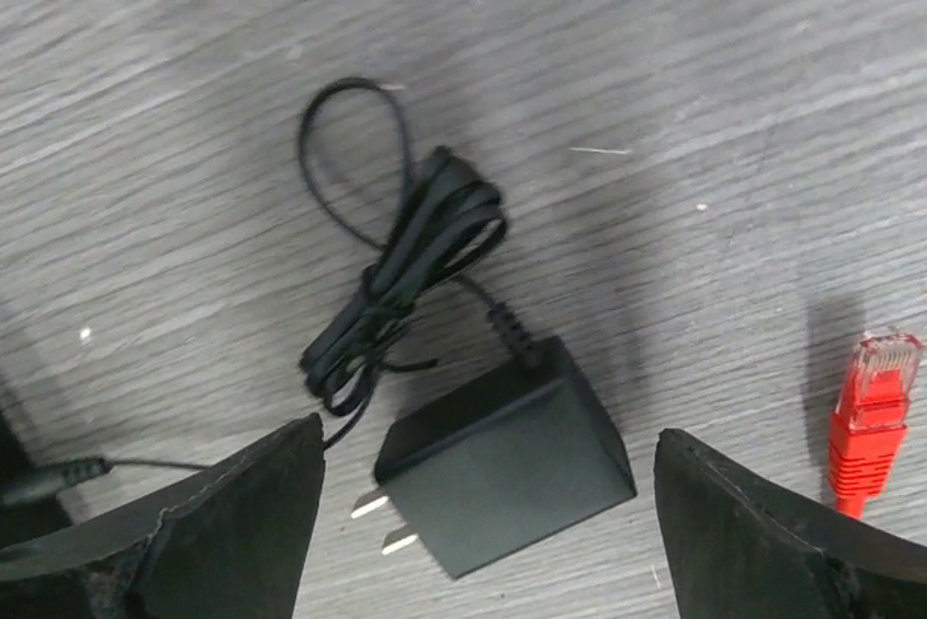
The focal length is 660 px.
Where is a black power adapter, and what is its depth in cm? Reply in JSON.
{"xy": [502, 465], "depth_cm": 14.2}
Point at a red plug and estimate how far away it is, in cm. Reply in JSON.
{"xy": [867, 419], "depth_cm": 14.4}
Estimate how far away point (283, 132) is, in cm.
13.9
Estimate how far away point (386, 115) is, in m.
0.14
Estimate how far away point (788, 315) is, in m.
0.15
